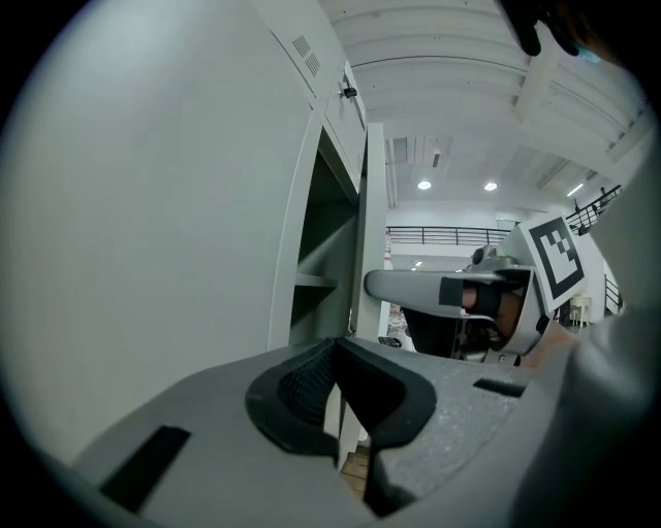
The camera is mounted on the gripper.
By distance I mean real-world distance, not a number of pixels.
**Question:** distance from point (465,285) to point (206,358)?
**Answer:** 17.1 cm

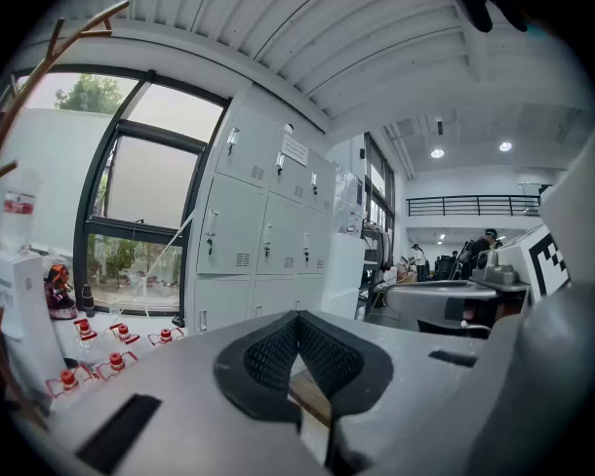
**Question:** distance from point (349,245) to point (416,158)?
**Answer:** 622.5 cm

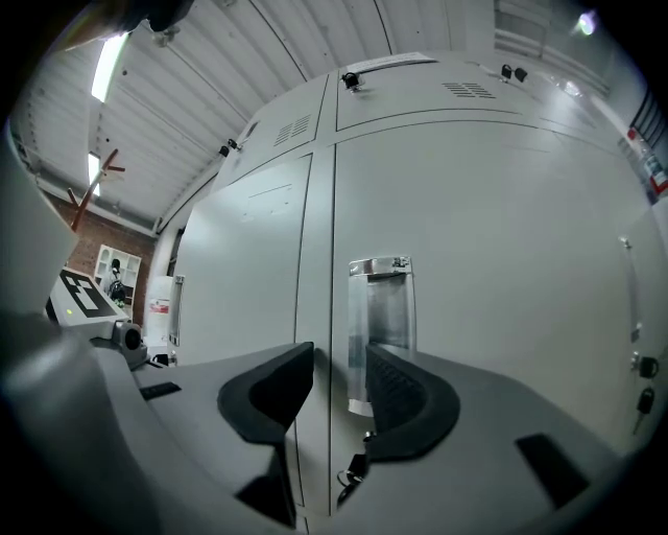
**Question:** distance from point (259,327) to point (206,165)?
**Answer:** 266.6 cm

